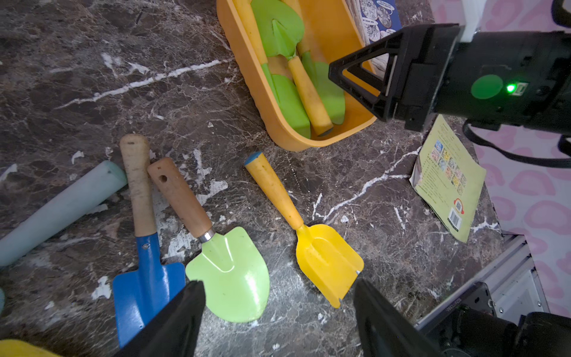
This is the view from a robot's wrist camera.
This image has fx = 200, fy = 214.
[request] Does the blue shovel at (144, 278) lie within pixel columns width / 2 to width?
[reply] no
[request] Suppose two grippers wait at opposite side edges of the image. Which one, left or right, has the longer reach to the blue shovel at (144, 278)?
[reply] right
